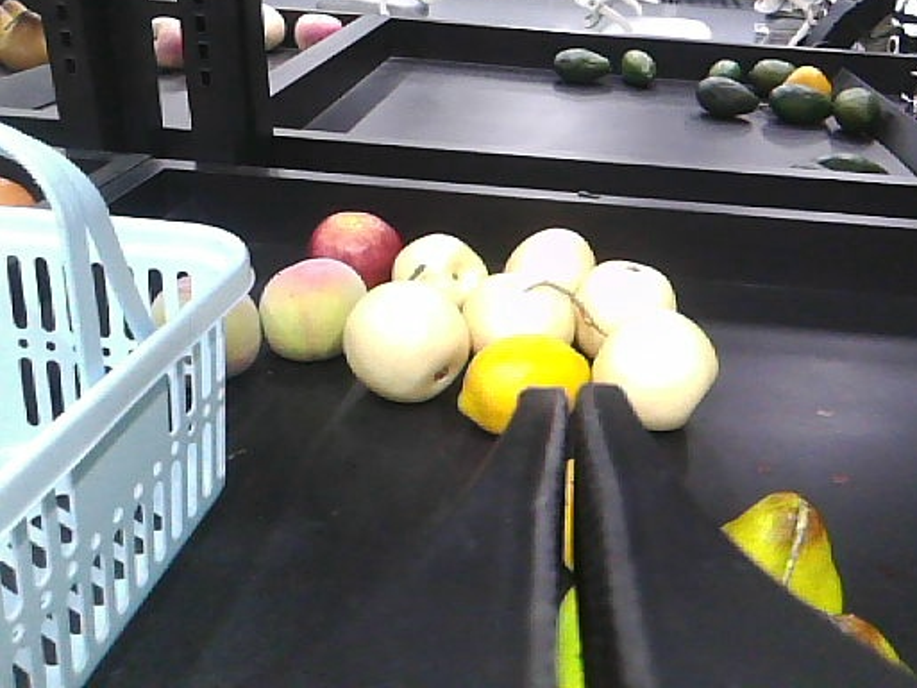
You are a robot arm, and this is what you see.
1. Is it true that the apple is closer to the camera than the basket handle?
No
2. Which direction, left or right from the camera's perspective, does the lemon travel if someone pushes it directly toward the basket handle?
Left
3. Suppose a depth sensor read the lemon as exactly as far away as the basket handle, and the reading for the basket handle was accurate. Was the reading for the lemon too low or too high?
Too low
4. Moving your eyes upward from the bottom of the picture, which do you hit first: the lemon or the basket handle?
The lemon
5. If the column index for the lemon were accidentally copied from the basket handle, would it be too large or too small, with columns numbered left to right?
Too small
